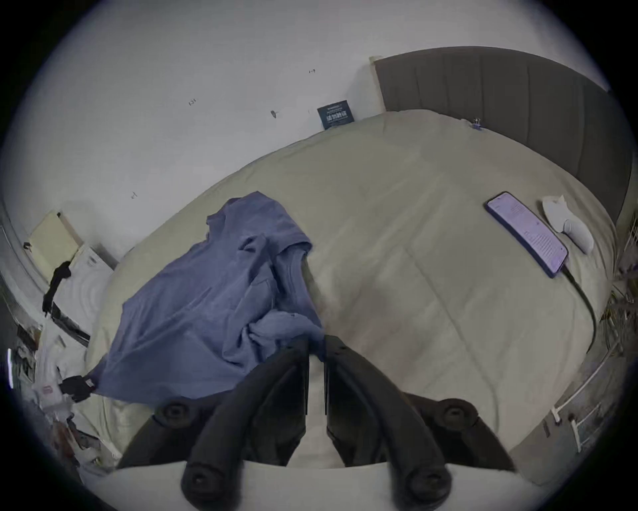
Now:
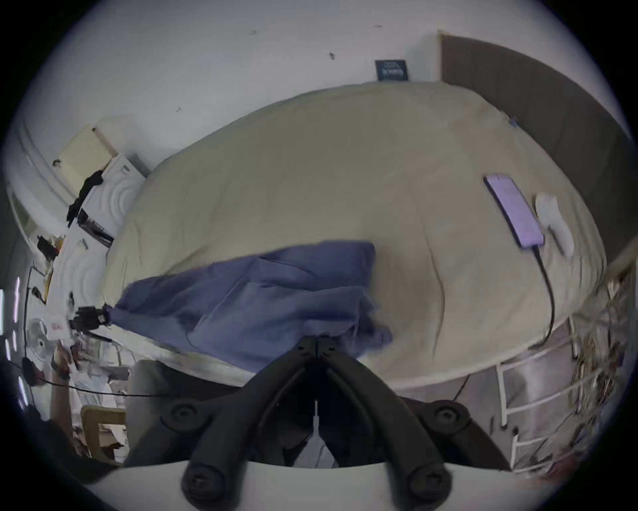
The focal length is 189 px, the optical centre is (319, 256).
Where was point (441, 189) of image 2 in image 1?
[450, 242]
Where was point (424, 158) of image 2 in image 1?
[412, 204]
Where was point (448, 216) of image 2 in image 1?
[472, 279]
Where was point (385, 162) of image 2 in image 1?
[366, 225]
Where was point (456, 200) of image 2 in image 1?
[472, 251]
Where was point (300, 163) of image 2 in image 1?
hidden
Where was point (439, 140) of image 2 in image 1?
[419, 175]
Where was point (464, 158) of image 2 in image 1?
[455, 187]
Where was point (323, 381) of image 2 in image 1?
on the gripper
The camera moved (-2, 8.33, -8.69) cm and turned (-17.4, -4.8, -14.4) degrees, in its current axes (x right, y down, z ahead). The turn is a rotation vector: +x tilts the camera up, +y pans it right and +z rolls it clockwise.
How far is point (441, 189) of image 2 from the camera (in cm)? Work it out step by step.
In image 1: (450, 242)
Lens distortion: too large to triangulate
Depth by eye ~ 26.9 cm
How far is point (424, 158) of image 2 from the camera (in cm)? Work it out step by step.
In image 1: (412, 204)
Lens distortion: too large to triangulate
Depth by eye ~ 30.9 cm
